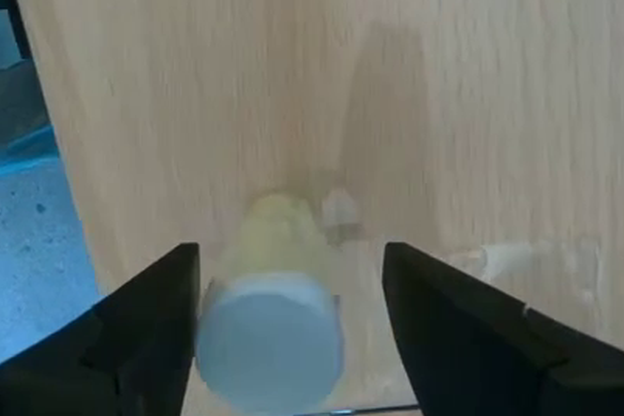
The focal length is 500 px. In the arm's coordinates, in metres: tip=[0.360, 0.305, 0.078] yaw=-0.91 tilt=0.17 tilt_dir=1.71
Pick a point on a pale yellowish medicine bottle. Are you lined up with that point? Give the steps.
Pale yellowish medicine bottle: at (269, 325)
Where the gripper would land: (304, 260)
Error right in the image ≈ -0.004 m
Error up in the image ≈ 0.002 m
Image right, in the arm's axes = (cos(yaw), sin(yaw)) = (cos(-0.91), sin(-0.91)) = (0.614, -0.790)
Image up, in the arm's axes = (-sin(yaw), cos(yaw)) = (0.790, 0.614)
Move = error right × image right + error up × image up = -0.004 × (0.614, -0.790) + 0.002 × (0.790, 0.614) = (-0.001, 0.004) m
Target = tip + move = (0.360, 0.305) + (-0.001, 0.004) = (0.359, 0.309) m
Length of the move = √((-0.001)² + 0.004²) = 0.004 m
Lined up (within 0.02 m)? 0.004 < 0.02, so yes
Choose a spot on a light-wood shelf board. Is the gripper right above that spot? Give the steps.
Light-wood shelf board: at (458, 84)
Where the gripper would land: (304, 260)
Error right in the image ≈ 0.038 m
Error up in the image ≈ 0.035 m
Image right, in the arm's axes = (cos(yaw), sin(yaw)) = (cos(-0.91), sin(-0.91)) = (0.614, -0.790)
Image up, in the arm's axes = (-sin(yaw), cos(yaw)) = (0.790, 0.614)
Move = error right × image right + error up × image up = 0.038 × (0.614, -0.790) + 0.035 × (0.790, 0.614) = (0.051, -0.009) m
Target = tip + move = (0.360, 0.305) + (0.051, -0.009) = (0.411, 0.296) m
Length of the move = √(0.051² + (-0.009)²) = 0.052 m
Lined up (within 0.02 m)? 0.052 ≥ 0.02, so no
